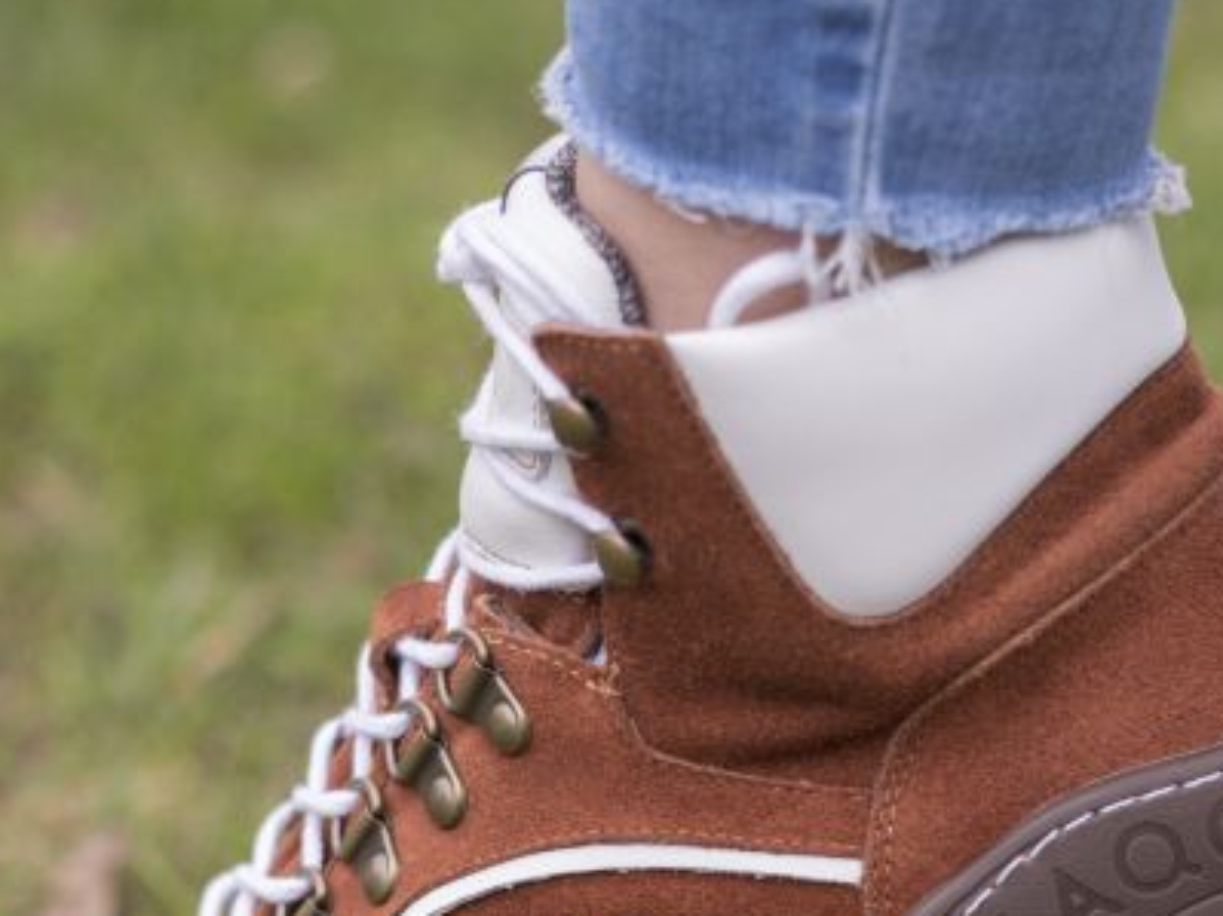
the depth at the frayed denim hem near (844, 212)? 55.3 centimetres
